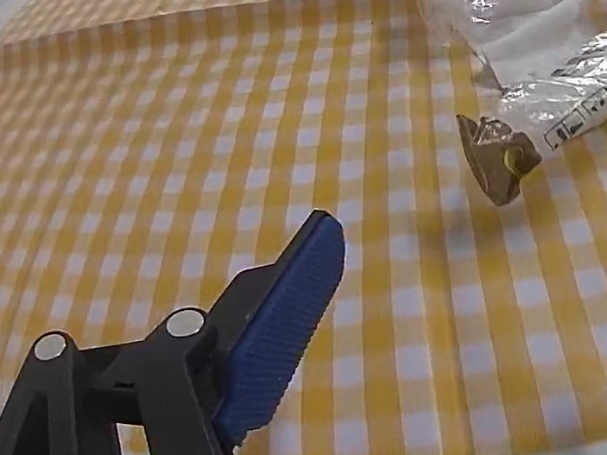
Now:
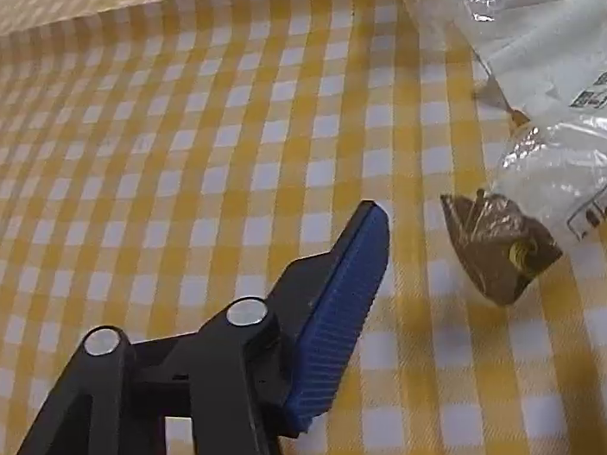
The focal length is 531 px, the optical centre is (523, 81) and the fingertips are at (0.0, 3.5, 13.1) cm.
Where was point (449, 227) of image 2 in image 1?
[462, 141]
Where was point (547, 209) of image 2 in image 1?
[530, 127]
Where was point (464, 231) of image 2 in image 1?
[472, 140]
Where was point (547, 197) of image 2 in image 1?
[530, 122]
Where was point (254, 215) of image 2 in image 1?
[299, 164]
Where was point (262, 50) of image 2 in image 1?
[297, 49]
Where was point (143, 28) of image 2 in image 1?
[190, 30]
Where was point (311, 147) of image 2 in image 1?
[344, 116]
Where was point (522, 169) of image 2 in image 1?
[513, 107]
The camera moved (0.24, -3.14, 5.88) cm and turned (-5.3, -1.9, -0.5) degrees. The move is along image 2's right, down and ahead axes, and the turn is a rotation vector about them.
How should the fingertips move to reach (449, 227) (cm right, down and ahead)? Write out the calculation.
Match in image 1: (462, 141)
Lens distortion: small
With the camera's turn undone = (462, 141) rotated by (5.3, 1.9, 0.5) degrees = (480, 91)
Shift in y = 91 - 227 = -136 px
Pixels from centre = 91 - 81 = 10 px
Depth = (focal length * move down - pixels from centre * move ahead) / shift = (531 * (-3.14) - 10 * 5.88) / (-136) = (-1667.34 - 58.8) / (-136) = -1726.14 / (-136) = 12.7 cm
Right of the camera = (x - centre x) * depth / focal length = (449 - 523) * 12.7 / 531 = -1.8 cm
Down from the camera = (y - centre y) * depth / focal length = (227 - 81) * 12.7 / 531 = 3.5 cm
From the fingertips = (right, down, depth) - fingertips = (-1.8, 3.5, 12.7) - (0.0, 3.5, 13.1) = (-1.8, 0.0, -0.4) cm
Would closing now pinch that exact spot? yes
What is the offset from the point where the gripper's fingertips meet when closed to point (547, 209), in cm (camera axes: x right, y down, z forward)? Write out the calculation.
Match in image 1: (530, 127)
Lens distortion: small
With the camera's turn undone = (530, 127) rotated by (5.3, 1.9, 0.5) degrees = (547, 78)
Shift in y = 78 - 209 = -131 px
Pixels from centre = 78 - 81 = -3 px
Depth = (focal length * move down - pixels from centre * move ahead) / shift = (531 * (-3.14) - (-3) * 5.88) / (-131) = (-1667.34 - (-17.64)) / (-131) = -1649.7 / (-131) = 12.6 cm
Right of the camera = (x - centre x) * depth / focal length = (547 - 523) * 12.6 / 531 = 0.6 cm
Down from the camera = (y - centre y) * depth / focal length = (209 - 81) * 12.6 / 531 = 3.0 cm
From the fingertips = (right, down, depth) - fingertips = (0.6, 3.0, 12.6) - (0.0, 3.5, 13.1) = (0.6, -0.5, -0.5) cm
Would closing now pinch that exact spot? yes
